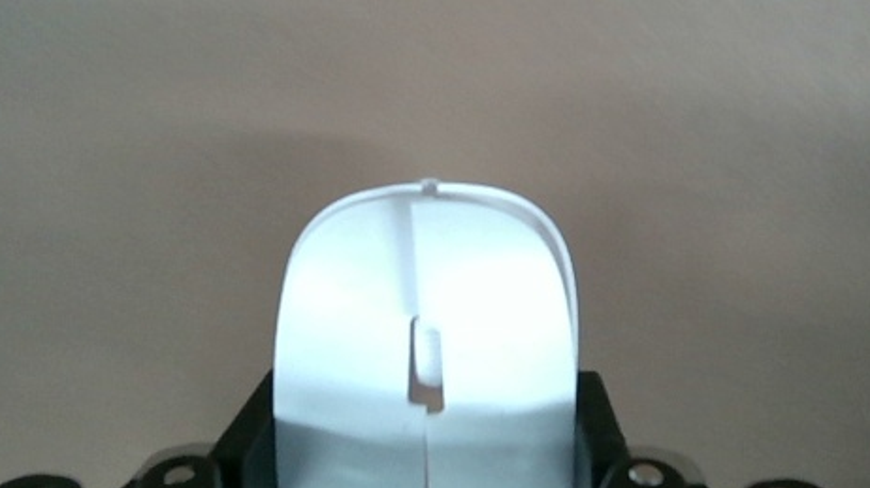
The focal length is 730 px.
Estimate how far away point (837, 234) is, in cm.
22.6
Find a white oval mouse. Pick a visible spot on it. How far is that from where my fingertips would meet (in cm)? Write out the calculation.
Where the fingertips would meet: at (432, 433), depth: about 16.4 cm
White oval mouse: at (424, 385), depth: about 12.7 cm
Ahead = object depth - fingertip depth = 12.7 - 16.4 = -3.7 cm
Right of the fingertips: about 0.1 cm
Down from the fingertips: about -2.2 cm
Distance = sqrt(ahead^2 + right^2 + down^2) = sqrt((-3.7)^2 + 0.1^2 + (-2.2)^2) = 4.3 cm
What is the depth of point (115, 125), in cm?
21.4
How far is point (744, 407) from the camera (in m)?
0.236
